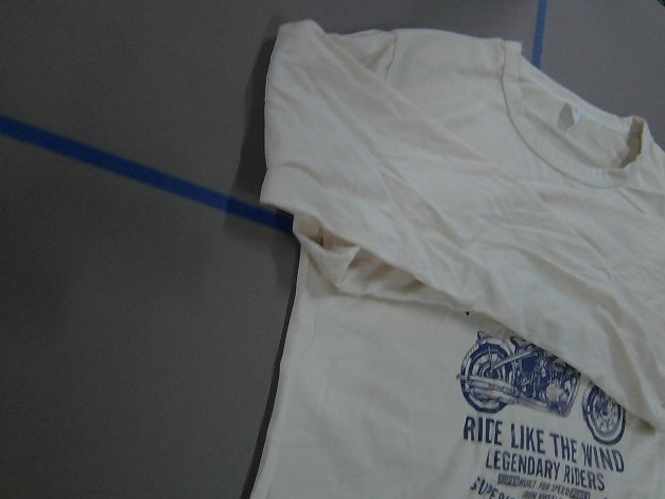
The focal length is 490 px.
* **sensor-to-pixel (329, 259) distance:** 296 mm
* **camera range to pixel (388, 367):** 316 mm
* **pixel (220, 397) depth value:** 270 mm
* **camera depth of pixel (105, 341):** 251 mm
